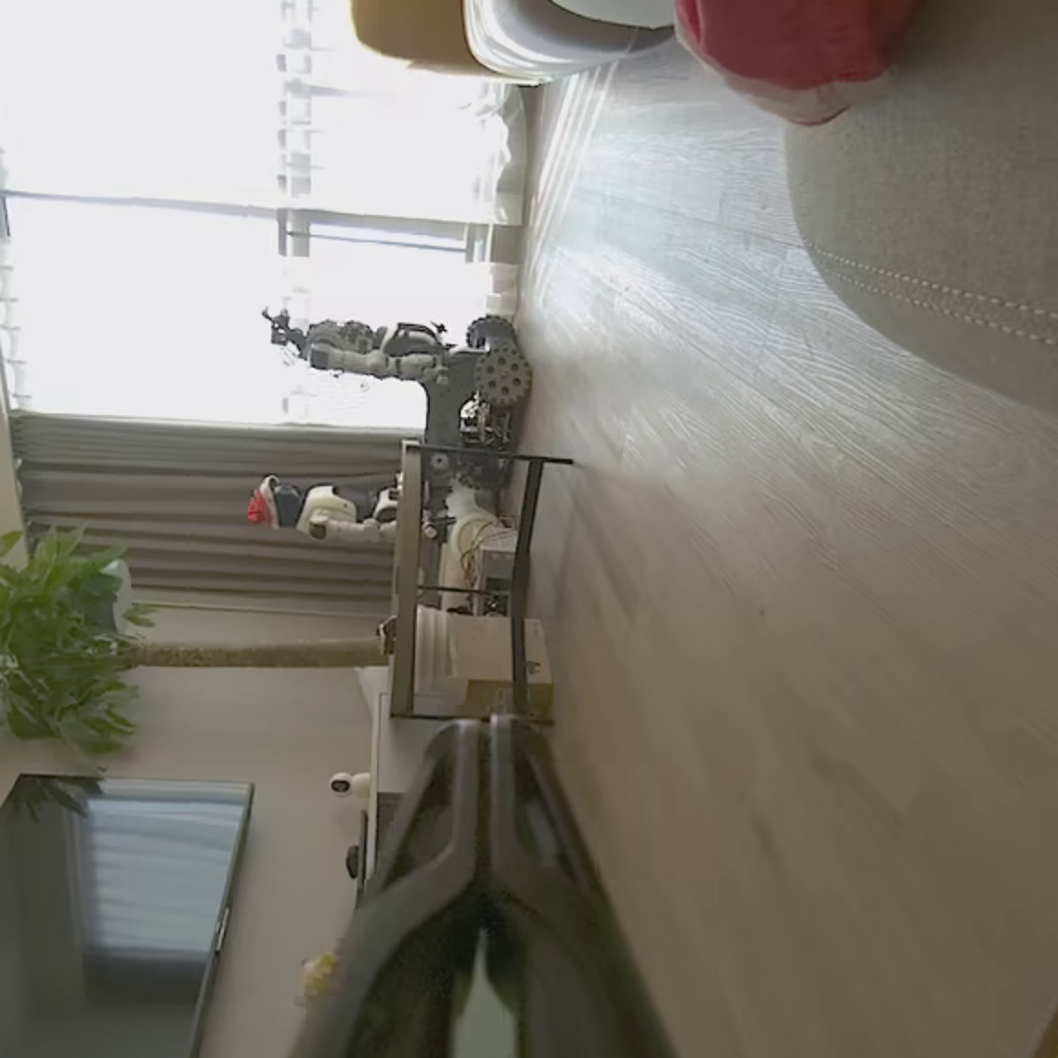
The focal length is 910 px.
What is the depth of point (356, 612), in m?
4.215
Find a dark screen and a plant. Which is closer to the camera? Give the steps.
Dark screen: at (42, 967), depth ≈ 238.6 cm
Plant: at (35, 647), depth ≈ 336.0 cm
Comparison: 238.6 < 336.0
Closer: dark screen
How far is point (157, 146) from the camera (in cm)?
373.4
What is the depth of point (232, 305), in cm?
402.3
